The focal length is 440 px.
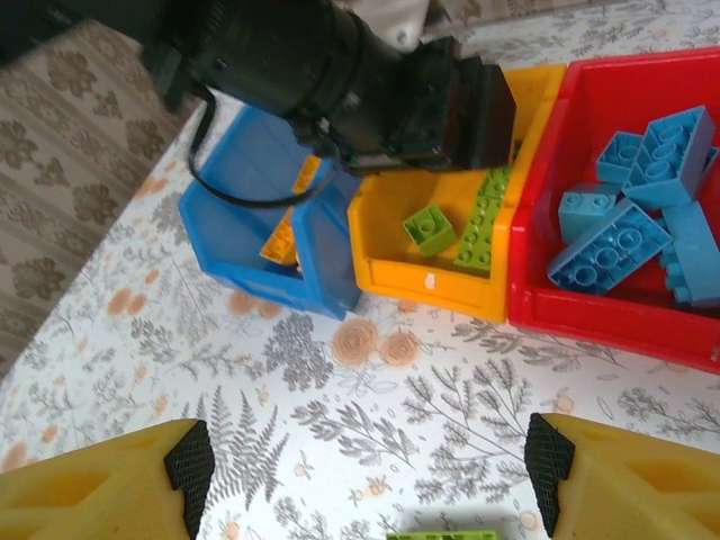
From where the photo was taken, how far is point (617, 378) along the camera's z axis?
10.22 inches

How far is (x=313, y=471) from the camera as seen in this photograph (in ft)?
1.041

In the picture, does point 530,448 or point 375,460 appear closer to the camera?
point 530,448

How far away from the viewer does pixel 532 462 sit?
0.091 metres

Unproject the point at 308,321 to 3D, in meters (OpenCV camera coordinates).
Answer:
(-0.049, 0.046, 0.392)

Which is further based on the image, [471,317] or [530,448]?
[471,317]

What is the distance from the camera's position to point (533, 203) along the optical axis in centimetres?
25.4

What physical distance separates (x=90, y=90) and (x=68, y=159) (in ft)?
0.374

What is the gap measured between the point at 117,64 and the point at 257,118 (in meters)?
0.452

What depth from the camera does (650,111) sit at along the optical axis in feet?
0.966

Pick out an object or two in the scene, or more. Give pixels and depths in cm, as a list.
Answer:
- blue bin (242, 242): 42.5 cm
- flowery worktop (371, 405): 32.3 cm
- blue legos (612, 254): 26.4 cm

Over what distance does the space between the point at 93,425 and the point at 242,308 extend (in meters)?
0.202

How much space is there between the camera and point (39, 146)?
2.088 feet

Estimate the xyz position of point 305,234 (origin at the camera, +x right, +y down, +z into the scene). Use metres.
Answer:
(-0.039, -0.024, 0.296)

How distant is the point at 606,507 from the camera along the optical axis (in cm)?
6.5

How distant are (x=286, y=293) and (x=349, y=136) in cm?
15.8

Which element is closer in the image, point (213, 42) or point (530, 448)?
point (530, 448)

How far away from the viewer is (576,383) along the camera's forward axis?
0.269 meters
